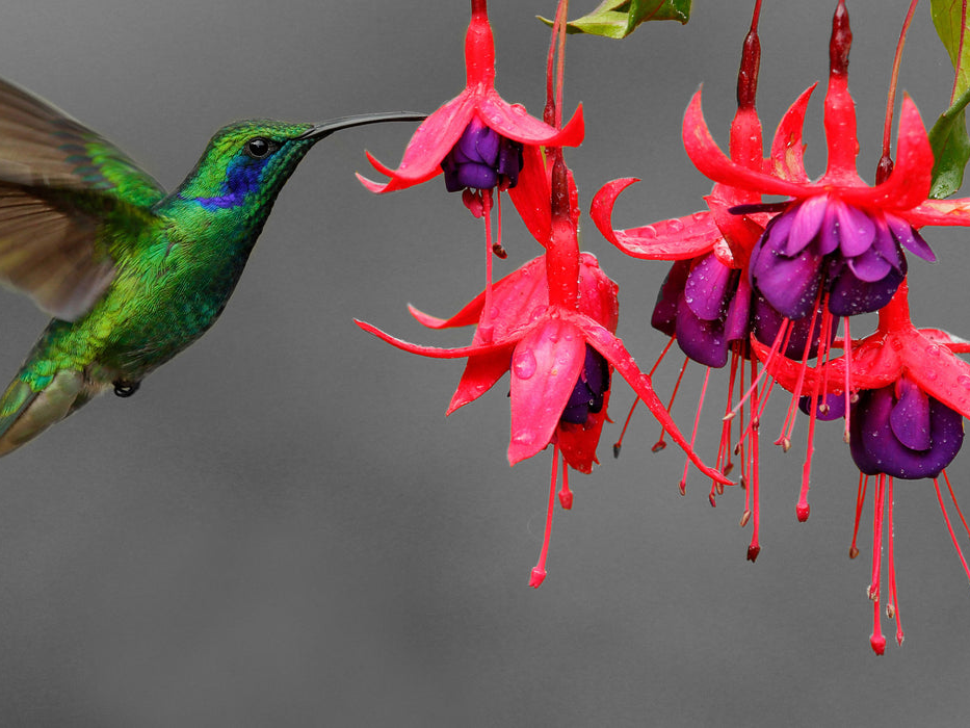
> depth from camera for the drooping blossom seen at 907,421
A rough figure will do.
34 cm.
